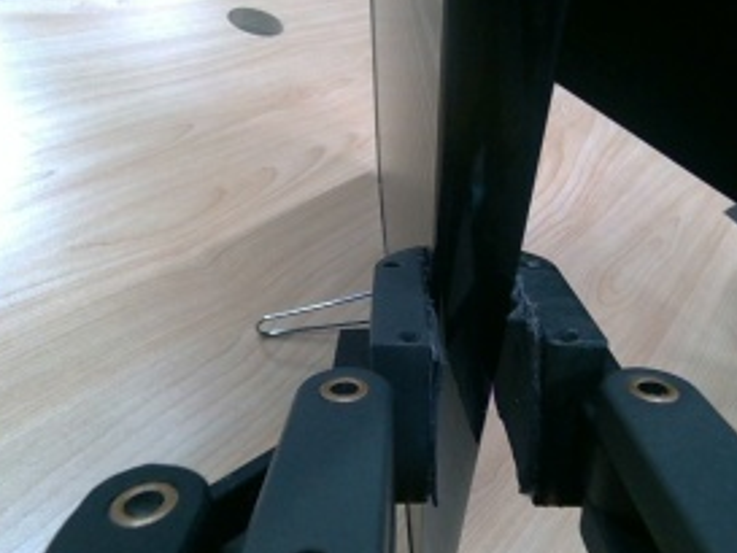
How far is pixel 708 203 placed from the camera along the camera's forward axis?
0.54m

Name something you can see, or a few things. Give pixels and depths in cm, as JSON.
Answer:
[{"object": "tabletop", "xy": [74, 182], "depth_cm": 34.6}]

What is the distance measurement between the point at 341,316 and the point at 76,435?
14.1cm

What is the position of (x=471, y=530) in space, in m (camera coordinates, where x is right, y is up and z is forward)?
(0.048, -0.118, 0.267)

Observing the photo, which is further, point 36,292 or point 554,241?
point 554,241

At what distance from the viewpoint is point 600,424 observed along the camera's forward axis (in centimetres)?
7.2

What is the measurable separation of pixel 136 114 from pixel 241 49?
0.13 meters

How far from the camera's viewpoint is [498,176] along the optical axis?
74 mm

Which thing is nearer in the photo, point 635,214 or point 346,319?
point 346,319

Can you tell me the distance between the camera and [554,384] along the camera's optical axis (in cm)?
8.0

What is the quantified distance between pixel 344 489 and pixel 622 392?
0.121 feet

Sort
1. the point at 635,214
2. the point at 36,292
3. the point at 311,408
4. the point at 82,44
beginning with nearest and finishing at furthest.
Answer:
the point at 311,408 → the point at 36,292 → the point at 82,44 → the point at 635,214

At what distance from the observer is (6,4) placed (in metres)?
0.45

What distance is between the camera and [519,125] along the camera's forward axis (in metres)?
0.07

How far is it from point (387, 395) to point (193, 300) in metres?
0.26

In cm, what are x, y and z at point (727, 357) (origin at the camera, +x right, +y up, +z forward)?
(25.4, -5.7, 39.8)

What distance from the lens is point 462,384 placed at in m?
0.10

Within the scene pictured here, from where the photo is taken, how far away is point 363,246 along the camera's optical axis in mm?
374
